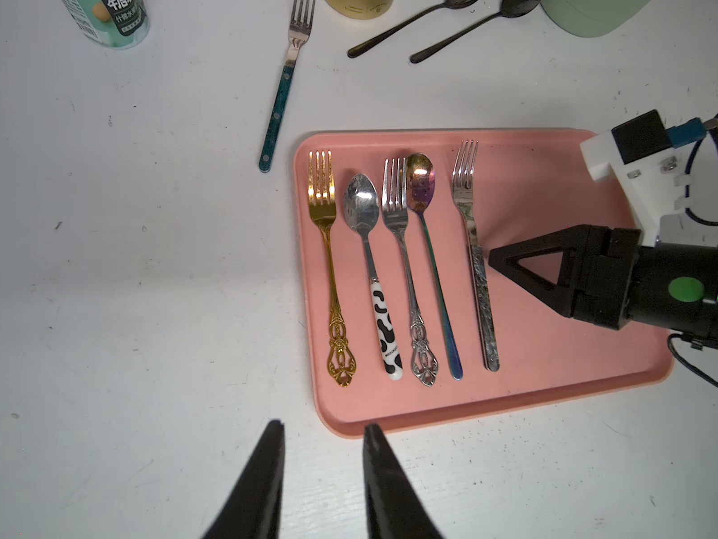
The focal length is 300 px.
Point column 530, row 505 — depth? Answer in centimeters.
29.6
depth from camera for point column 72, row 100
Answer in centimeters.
26.1
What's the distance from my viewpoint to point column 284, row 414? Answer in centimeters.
25.7
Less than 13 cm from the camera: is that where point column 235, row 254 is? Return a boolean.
false
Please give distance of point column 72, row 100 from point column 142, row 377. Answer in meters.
0.258
